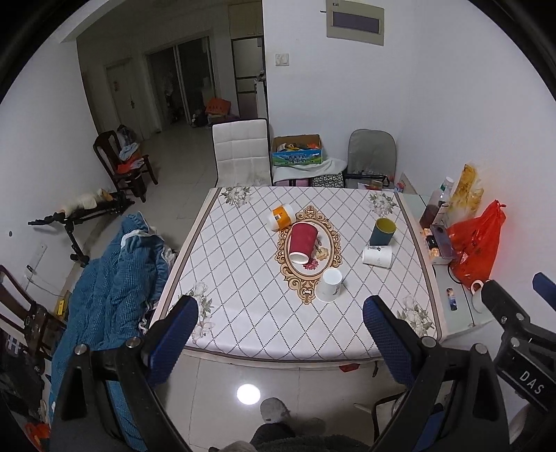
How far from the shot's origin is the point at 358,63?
1.024 m

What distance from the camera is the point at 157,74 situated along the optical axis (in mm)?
3244

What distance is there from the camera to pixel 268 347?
1.651 ft

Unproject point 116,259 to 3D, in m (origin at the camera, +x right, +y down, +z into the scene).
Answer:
(-1.008, 0.144, 1.029)

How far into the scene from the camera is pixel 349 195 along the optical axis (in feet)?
3.015

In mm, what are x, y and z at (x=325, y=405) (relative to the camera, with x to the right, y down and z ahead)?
(259, 945, 893)

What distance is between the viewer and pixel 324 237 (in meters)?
0.753

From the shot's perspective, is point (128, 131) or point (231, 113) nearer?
point (128, 131)

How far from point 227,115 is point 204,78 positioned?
3.636 feet

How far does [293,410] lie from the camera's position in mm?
887

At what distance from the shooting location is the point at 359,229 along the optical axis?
77.5cm

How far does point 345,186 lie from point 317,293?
1.148 m

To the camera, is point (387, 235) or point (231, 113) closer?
point (387, 235)

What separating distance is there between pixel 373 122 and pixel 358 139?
0.602ft

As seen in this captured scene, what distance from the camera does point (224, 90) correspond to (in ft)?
11.261

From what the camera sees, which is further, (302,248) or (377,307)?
(302,248)

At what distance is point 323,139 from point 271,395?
5.826 ft

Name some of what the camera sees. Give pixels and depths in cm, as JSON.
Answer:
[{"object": "white chair", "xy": [242, 153], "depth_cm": 149.8}, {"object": "dark green cup", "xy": [381, 232], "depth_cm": 62.2}, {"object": "blue quilt", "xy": [111, 289], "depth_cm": 88.8}, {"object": "box", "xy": [297, 151], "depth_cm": 137.0}, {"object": "white paper cup", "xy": [377, 256], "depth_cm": 62.0}, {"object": "patterned table", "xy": [243, 313], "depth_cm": 57.3}]
